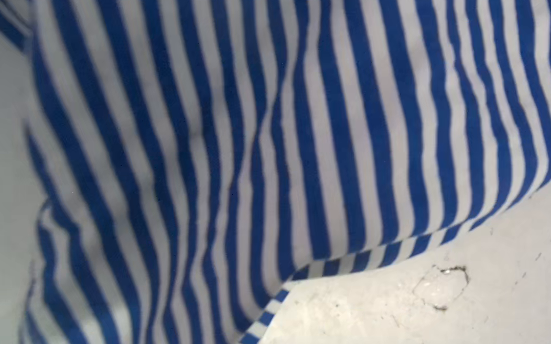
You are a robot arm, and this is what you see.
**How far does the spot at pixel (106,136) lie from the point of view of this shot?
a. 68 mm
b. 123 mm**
b

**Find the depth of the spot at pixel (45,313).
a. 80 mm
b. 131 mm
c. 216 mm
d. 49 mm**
b

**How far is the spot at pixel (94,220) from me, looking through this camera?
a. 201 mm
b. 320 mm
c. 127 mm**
c

